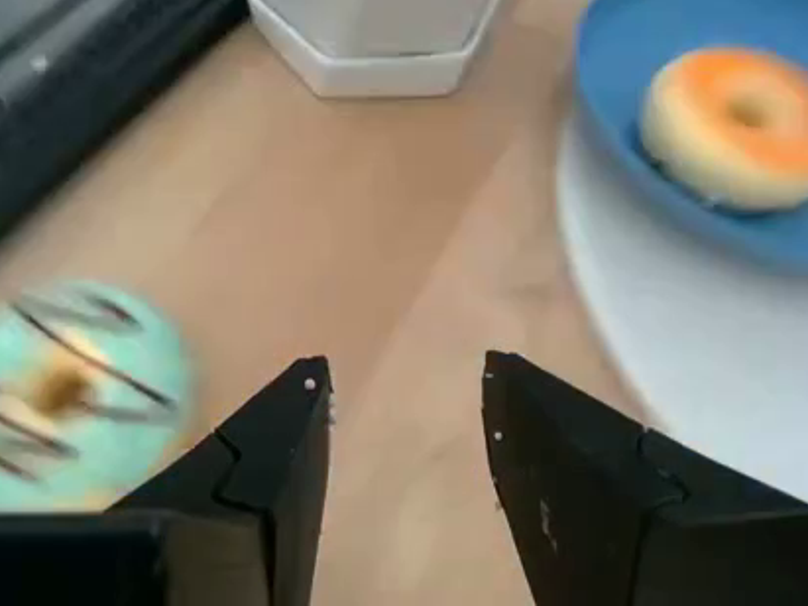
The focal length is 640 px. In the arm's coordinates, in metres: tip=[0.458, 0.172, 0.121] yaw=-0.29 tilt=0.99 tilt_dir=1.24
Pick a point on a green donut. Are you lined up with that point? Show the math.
Green donut: pixel (59, 388)
Where the gripper would land if it went straight down: (351, 541)
Offset right in the picture ≈ -0.096 m
Offset up in the picture ≈ 0.038 m
Picture right, in the arm's axes = (cos(yaw), sin(yaw)) = (cos(-0.29), sin(-0.29)) = (0.958, -0.286)
Picture up, in the arm's axes = (-sin(yaw), cos(yaw)) = (0.286, 0.958)
Move = offset right · picture right + offset up · picture up = -0.096 · (0.958, -0.286) + 0.038 · (0.286, 0.958) = (-0.081, 0.064) m
Target = tip + move = (0.458, 0.172) + (-0.081, 0.064) = (0.377, 0.236) m
Distance to move = √((-0.081)² + 0.064²) = 0.103 m
Lined up (within 0.02 m)? 0.103 ≥ 0.02, so no
